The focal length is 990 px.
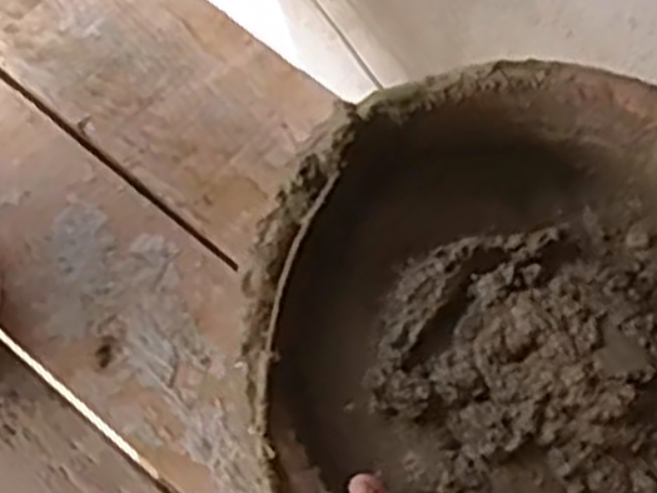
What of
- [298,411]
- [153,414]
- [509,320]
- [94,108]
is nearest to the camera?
[298,411]

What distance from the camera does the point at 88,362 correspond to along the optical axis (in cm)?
57.5

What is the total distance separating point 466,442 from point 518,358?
0.141 feet

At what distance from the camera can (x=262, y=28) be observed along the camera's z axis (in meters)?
1.38

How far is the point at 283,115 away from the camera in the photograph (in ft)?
2.00

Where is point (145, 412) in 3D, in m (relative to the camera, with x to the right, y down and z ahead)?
(-0.101, 0.093, 0.562)

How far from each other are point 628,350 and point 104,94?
14.71 inches

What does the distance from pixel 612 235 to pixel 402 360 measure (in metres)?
0.13

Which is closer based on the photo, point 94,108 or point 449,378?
point 449,378

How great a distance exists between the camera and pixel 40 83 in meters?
0.64

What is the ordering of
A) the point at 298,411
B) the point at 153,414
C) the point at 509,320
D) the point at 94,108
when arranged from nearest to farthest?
the point at 298,411, the point at 509,320, the point at 153,414, the point at 94,108

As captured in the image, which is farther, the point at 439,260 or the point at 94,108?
the point at 94,108

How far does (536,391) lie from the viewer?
15.04 inches

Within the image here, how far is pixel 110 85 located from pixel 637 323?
1.212 ft

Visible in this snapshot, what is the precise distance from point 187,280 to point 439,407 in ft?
0.80

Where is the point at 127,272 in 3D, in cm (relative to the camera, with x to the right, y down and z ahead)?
(-11.7, 1.6, 59.7)

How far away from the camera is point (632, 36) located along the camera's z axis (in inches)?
33.45

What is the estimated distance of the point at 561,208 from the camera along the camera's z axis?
17.92 inches

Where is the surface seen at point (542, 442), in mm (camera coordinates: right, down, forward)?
(84, 77, 376)

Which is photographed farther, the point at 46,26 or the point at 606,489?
the point at 46,26

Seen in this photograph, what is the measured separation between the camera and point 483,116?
0.43m

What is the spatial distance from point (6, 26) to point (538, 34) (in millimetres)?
494

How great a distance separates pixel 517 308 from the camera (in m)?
0.41
